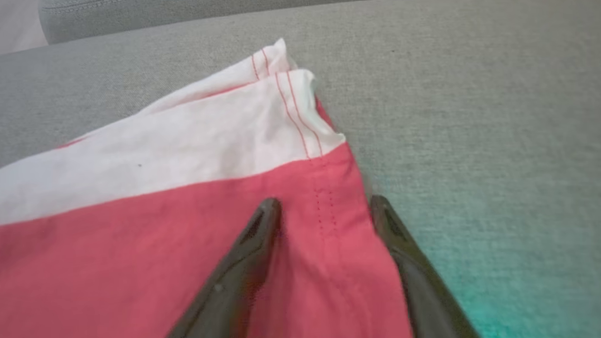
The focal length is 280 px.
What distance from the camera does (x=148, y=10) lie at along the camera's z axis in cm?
32.8

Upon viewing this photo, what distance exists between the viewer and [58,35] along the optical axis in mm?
366

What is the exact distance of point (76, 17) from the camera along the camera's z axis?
0.35 metres

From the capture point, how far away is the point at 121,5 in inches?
12.97

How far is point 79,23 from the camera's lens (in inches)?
13.78

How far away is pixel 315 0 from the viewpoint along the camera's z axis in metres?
0.30

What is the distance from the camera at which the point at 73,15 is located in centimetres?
34.9
